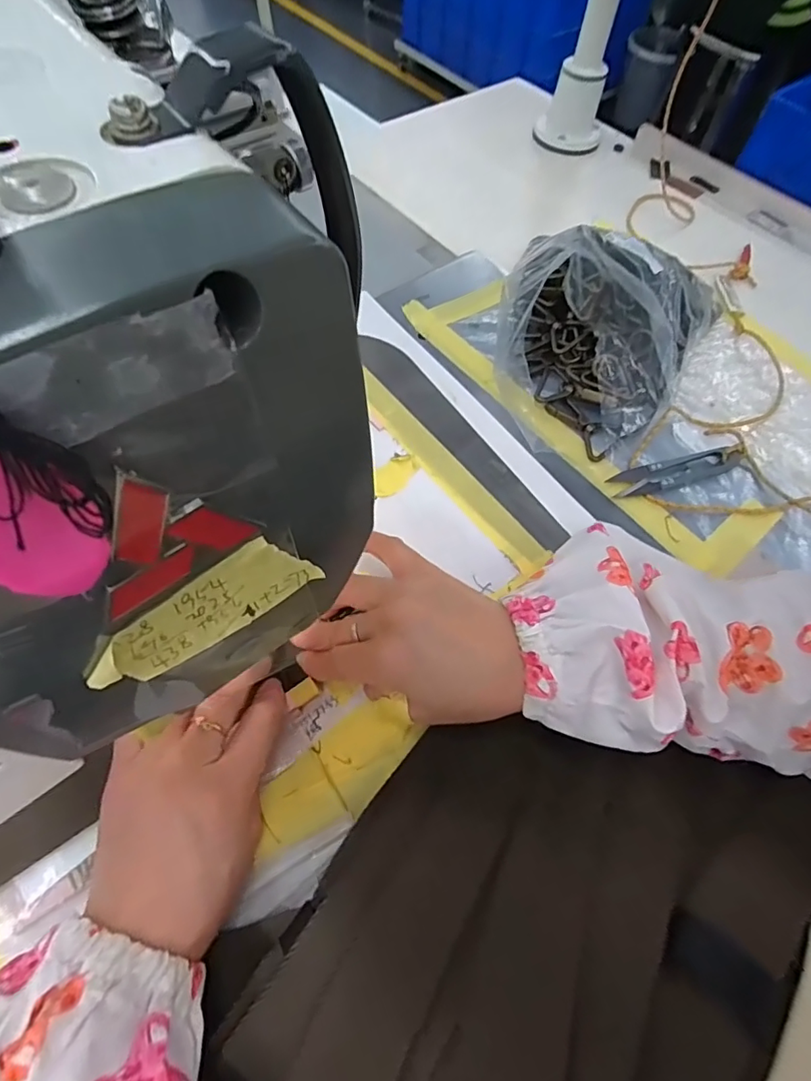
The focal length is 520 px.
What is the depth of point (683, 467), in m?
0.374
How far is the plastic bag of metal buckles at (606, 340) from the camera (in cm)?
39.7
